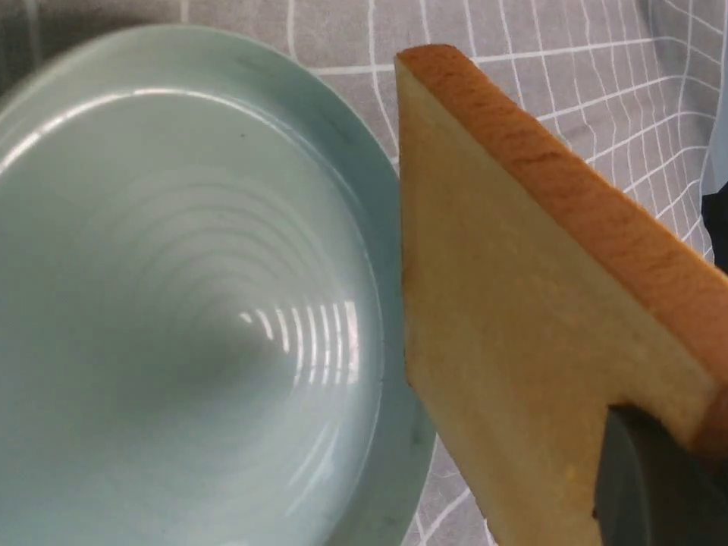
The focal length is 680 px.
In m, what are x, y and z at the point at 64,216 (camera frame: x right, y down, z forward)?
(-0.074, -0.014, 0.176)

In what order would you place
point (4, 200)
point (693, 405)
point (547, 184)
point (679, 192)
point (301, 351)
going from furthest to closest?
point (679, 192) > point (301, 351) > point (4, 200) > point (547, 184) > point (693, 405)

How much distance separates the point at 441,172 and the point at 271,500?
12.9 centimetres

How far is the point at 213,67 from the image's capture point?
0.691ft

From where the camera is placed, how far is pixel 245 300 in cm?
22.5

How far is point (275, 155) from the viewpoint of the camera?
23.9 centimetres

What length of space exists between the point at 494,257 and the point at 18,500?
0.12 metres

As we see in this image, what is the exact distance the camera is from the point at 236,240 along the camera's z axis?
0.22 metres

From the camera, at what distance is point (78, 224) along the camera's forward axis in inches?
7.03

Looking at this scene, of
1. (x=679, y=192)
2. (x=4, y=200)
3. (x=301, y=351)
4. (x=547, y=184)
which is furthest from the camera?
(x=679, y=192)

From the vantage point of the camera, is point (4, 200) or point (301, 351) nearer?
point (4, 200)

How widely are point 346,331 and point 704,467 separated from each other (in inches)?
7.04

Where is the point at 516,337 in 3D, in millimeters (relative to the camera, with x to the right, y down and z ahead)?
(31, 13, 137)

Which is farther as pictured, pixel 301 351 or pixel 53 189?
pixel 301 351

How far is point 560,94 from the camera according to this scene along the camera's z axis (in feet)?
1.64

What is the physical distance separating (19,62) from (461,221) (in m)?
0.11

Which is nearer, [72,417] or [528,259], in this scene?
[528,259]

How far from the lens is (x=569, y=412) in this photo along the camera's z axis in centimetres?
12.1

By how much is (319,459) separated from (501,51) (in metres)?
0.29

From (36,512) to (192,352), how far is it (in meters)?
0.06

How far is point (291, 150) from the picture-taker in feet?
0.81

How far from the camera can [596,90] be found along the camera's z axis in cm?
56.7

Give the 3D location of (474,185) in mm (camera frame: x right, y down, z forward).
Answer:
(23, -18, 140)
